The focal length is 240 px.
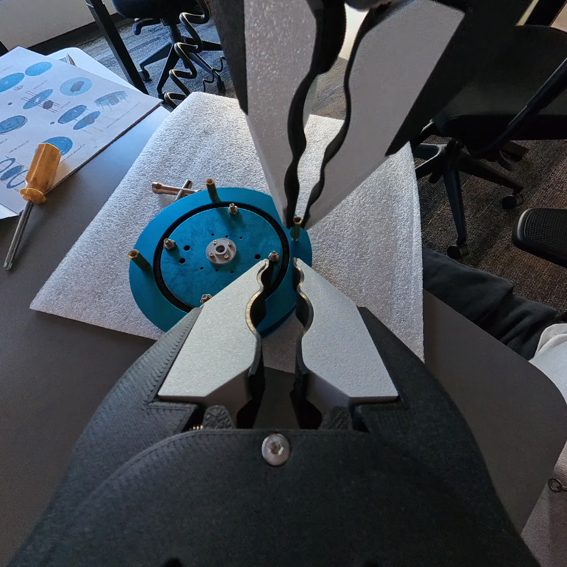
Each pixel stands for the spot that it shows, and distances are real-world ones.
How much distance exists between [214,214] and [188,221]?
19 millimetres

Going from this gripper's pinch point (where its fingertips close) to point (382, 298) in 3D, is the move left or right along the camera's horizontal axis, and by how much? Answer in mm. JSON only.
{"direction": "right", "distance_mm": 70}

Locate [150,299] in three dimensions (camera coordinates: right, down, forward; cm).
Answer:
(-8.2, 1.0, 14.7)

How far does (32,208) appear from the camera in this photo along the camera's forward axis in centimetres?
22.7

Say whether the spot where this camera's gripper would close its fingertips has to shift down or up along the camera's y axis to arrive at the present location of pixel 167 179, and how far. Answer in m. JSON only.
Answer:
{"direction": "up", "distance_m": 0.088}

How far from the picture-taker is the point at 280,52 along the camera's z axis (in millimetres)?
82

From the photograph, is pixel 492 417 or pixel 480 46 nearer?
pixel 480 46

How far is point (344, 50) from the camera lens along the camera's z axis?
1711 millimetres

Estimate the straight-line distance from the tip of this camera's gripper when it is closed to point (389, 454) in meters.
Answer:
0.117

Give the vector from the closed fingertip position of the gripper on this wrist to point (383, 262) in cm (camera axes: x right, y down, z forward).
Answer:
(7.6, -0.1, 2.5)

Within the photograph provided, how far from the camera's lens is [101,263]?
195mm

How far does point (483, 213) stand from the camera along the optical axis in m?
1.052

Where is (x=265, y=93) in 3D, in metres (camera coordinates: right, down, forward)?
(-0.007, -0.074, 0.093)

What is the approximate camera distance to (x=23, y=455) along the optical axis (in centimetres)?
14.1

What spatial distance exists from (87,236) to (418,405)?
10.40 inches

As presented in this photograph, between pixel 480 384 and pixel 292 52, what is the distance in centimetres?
18.9

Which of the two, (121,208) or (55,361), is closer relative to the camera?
(55,361)

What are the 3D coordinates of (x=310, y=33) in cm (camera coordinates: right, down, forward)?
(0.9, -8.0, 7.6)

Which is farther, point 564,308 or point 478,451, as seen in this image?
point 564,308

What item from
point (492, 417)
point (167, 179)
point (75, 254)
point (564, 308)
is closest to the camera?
point (492, 417)

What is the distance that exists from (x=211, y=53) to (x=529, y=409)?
258.3 centimetres

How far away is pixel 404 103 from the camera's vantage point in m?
0.083

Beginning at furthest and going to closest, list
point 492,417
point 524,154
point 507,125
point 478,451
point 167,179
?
point 524,154 > point 507,125 > point 167,179 > point 492,417 > point 478,451

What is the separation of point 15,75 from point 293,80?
497mm

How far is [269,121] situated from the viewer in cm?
10.0

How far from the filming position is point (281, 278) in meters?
0.155

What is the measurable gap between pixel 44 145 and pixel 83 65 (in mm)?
240
